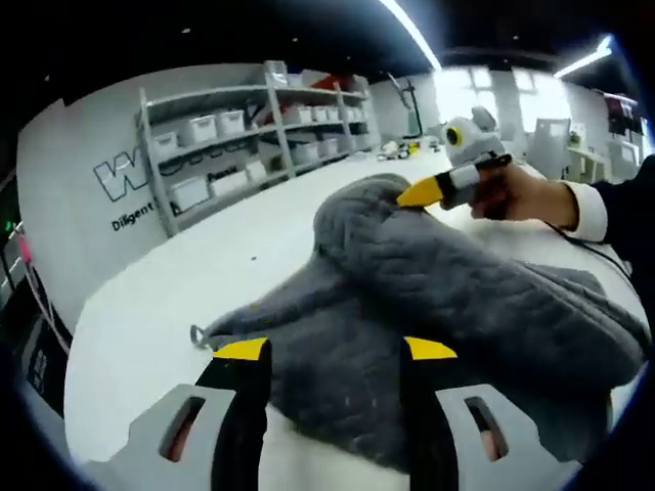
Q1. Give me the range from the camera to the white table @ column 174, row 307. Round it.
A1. Around 10 inches.

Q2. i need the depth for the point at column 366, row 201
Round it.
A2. Around 8 inches.

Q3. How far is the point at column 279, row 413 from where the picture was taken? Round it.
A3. Around 4 inches.

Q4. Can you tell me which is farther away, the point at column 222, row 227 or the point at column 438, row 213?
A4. The point at column 222, row 227.

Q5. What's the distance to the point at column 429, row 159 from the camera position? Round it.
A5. Around 35 inches.

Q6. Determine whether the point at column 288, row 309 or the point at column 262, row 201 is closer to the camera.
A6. The point at column 288, row 309.

